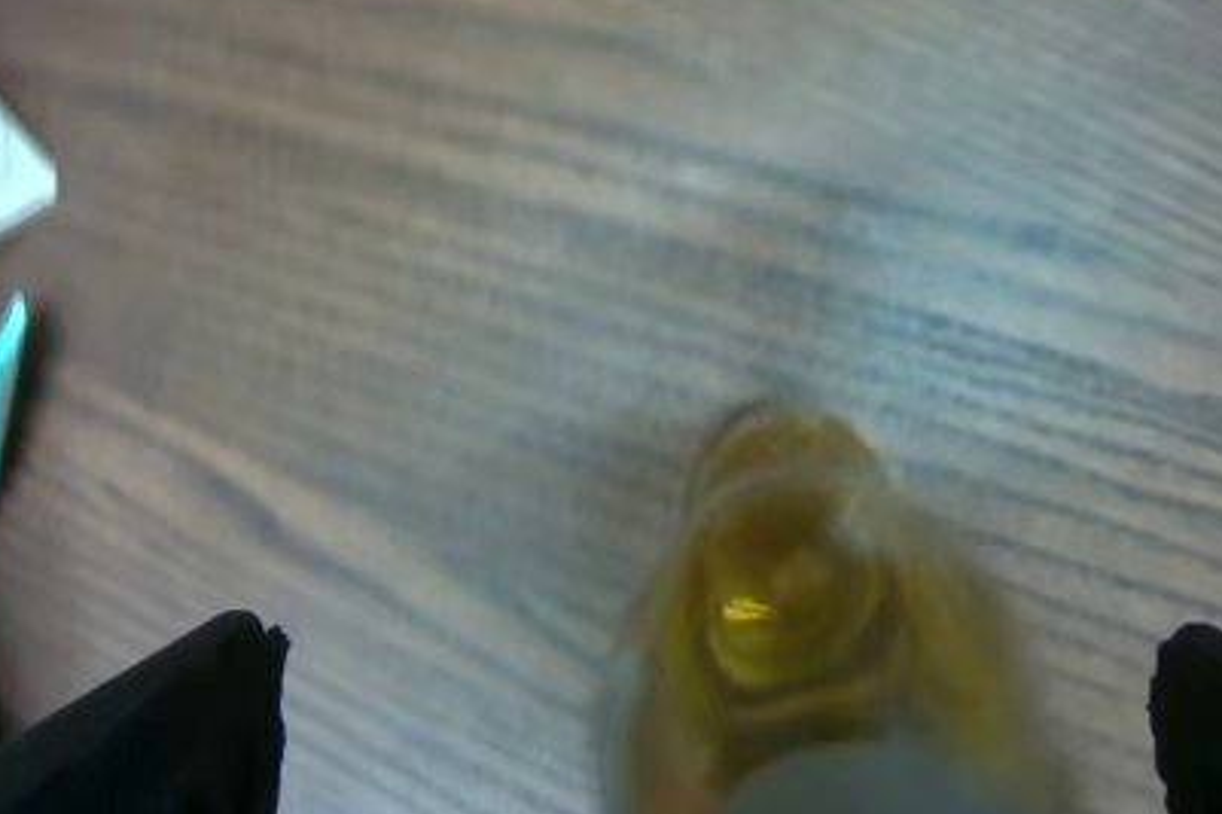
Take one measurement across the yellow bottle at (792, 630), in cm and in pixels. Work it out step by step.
True size ≈ 8.1 cm
Opposite edges: (626, 640), (1006, 619)
Apparent size = √((1006 − 626)² + (640 − 619)²) = 381 px
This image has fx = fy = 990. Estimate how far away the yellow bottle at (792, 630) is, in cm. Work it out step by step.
Distance = focal length × true size / apparent size = 990 × 8.1 / 381 = 21.0 cm
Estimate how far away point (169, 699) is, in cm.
7.6
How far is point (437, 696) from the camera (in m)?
0.21
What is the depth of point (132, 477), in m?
0.21
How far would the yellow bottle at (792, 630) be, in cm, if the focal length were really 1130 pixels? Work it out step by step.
Distance = focal length × true size / apparent size = 1130 × 8.1 / 381 = 24.0 cm
